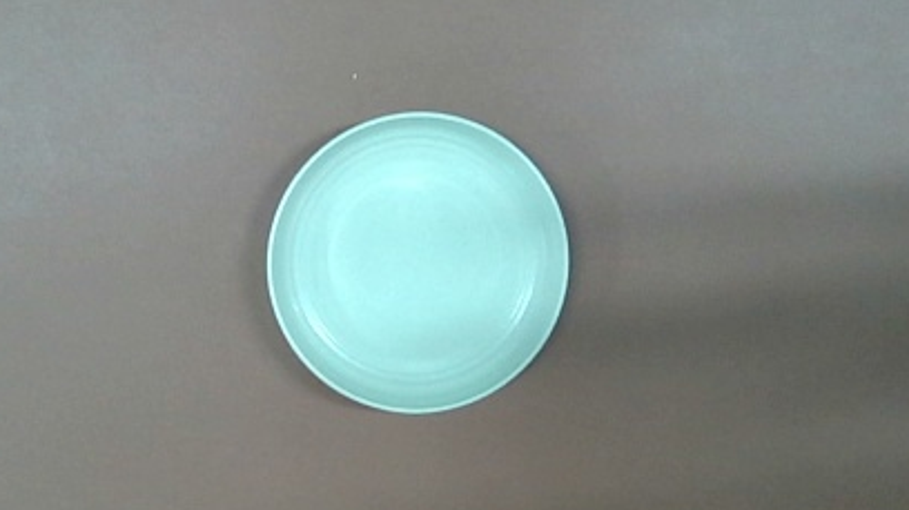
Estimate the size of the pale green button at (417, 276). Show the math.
Actual size ≈ 18.2 cm
Endpoints: (417, 112), (417, 413)
Size in the image = 413 - 112 = 301 px
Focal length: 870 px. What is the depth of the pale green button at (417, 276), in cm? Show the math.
Distance from the camera = focal length × actual size / size in the image = 870 × 18.2 / 301 = 52.6 cm
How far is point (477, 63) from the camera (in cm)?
51.8
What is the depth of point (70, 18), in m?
0.511
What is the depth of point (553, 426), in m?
0.552
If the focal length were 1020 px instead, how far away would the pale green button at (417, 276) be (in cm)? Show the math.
Distance from the camera = focal length × actual size / size in the image = 1020 × 18.2 / 301 = 61.7 cm
